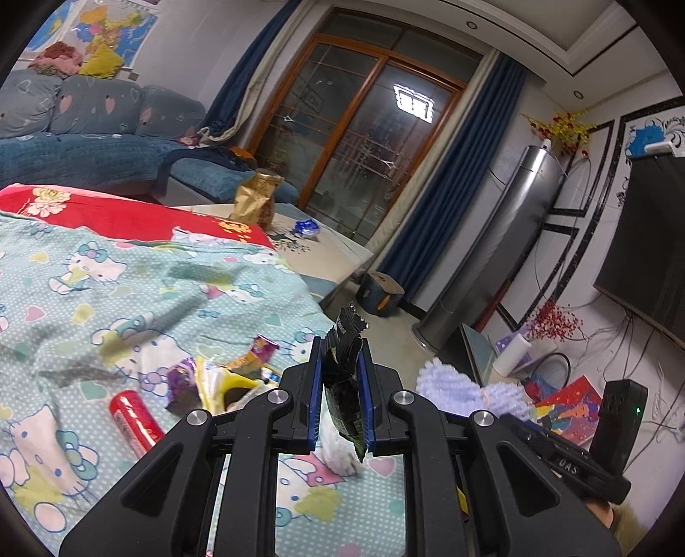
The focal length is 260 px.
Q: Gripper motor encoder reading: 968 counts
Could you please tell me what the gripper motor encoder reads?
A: The gripper motor encoder reads 968 counts.
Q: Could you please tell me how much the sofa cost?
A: I'm sorry, but the photo can't tell me the sofa's price.
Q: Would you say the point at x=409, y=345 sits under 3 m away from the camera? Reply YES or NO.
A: YES
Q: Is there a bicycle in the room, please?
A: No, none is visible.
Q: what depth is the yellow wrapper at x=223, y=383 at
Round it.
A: 0.21 m
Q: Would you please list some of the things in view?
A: Sofa, curtains, television, wrappers, patterned cloth, glass doors.
